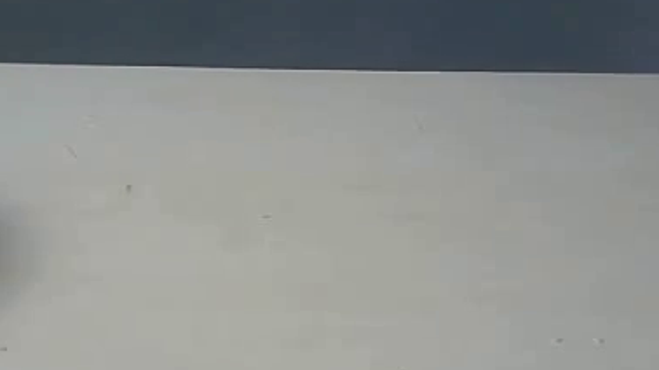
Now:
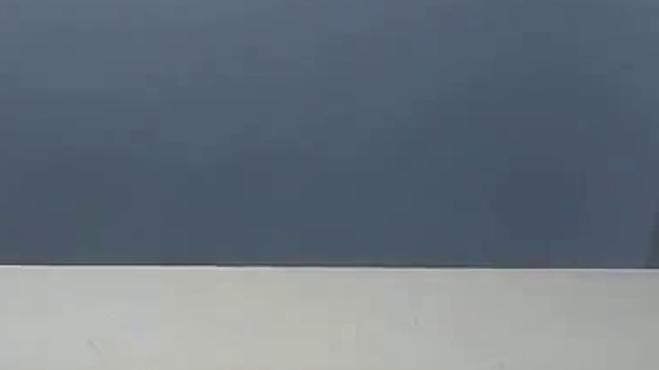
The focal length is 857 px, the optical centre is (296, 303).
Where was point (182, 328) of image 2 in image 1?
[167, 132]
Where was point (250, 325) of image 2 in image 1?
[240, 129]
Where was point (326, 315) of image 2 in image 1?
[323, 119]
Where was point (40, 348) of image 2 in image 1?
[15, 149]
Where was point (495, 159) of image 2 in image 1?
out of view
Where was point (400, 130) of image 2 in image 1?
out of view
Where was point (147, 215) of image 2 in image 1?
[129, 6]
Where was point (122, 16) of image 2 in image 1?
out of view
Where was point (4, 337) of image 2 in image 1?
out of view
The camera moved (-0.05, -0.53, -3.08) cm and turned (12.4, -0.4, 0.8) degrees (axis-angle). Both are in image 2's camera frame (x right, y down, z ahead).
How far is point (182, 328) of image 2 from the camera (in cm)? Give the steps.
In image 1: (167, 132)
Lens distortion: small
With the camera's turn undone = (167, 132) rotated by (-12.4, 0.4, -0.8) degrees = (174, 321)
Parallax in x = 174 - 182 = -8 px, too small to triangulate
Depth: about 59.5 cm
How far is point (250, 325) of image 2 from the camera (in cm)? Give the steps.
In image 1: (240, 129)
Lens distortion: small
With the camera's turn undone = (240, 129) rotated by (-12.4, 0.4, -0.8) degrees = (246, 318)
Parallax in y = 318 - 325 = -7 px, too small to triangulate
Depth: about 60.2 cm
